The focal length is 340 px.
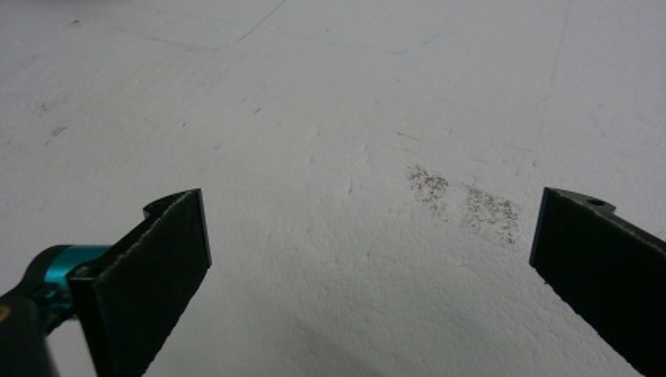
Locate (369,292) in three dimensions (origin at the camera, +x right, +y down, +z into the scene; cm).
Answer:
(1.5, 4.1, 13.4)

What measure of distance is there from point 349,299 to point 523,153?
0.110m

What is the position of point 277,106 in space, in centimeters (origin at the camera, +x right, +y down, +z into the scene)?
(-3.2, -4.9, 20.2)

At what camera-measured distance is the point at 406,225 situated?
14.9cm

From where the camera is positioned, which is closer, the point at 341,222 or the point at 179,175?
the point at 341,222

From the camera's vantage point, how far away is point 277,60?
0.227 metres

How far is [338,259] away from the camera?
0.470ft

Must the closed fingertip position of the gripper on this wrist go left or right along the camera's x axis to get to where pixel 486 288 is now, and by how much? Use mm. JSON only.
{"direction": "right", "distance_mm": 50}

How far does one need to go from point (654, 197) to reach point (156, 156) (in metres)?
0.241

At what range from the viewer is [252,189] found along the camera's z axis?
16.9 cm

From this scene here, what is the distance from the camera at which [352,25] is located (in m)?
0.241

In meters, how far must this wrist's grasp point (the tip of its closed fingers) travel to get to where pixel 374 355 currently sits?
0.053

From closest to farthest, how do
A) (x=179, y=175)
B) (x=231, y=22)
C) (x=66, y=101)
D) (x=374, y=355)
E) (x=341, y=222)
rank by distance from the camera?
1. (x=374, y=355)
2. (x=341, y=222)
3. (x=179, y=175)
4. (x=66, y=101)
5. (x=231, y=22)

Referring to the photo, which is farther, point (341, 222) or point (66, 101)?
point (66, 101)

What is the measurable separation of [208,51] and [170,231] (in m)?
0.206

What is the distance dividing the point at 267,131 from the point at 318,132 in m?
0.029

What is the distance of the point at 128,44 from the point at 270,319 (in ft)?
0.808

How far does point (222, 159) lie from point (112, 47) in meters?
0.164

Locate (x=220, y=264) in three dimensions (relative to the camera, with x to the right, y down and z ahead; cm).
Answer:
(-4.8, 3.3, 14.8)

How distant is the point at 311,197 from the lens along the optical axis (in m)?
0.163

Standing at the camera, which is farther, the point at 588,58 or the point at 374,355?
the point at 588,58

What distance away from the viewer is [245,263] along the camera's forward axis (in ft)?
0.483

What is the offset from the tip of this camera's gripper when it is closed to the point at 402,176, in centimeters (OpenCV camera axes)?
(2.5, -1.4, 5.2)

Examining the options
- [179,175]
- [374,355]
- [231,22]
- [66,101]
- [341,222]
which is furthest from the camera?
[231,22]

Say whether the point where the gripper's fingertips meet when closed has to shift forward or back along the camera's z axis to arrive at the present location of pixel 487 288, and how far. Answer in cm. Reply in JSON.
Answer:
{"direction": "forward", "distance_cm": 1.8}

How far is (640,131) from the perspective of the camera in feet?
0.542

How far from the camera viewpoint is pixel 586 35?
0.211 meters
